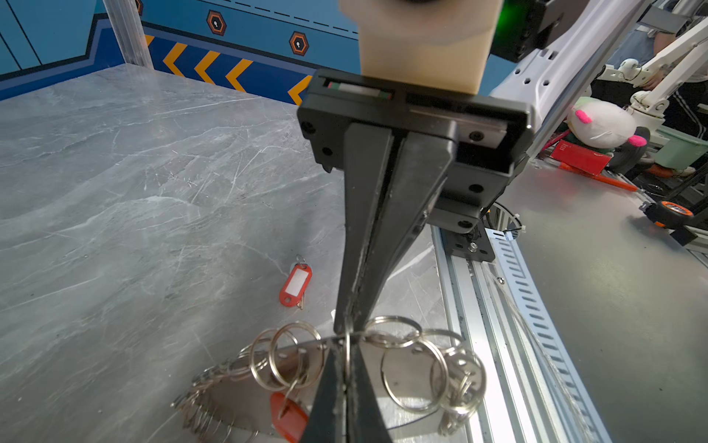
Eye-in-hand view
<question>What's the camera's distance to the plush toy, in metres? A rough figure will do.</question>
<answer>~0.53 m</answer>
<question>Point to a slotted metal rail, then give the depth in metres.</question>
<answer>478,307, 0.29 m</answer>
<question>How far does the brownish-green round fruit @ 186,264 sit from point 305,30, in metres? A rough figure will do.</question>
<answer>This photo doesn't show any brownish-green round fruit.</answer>
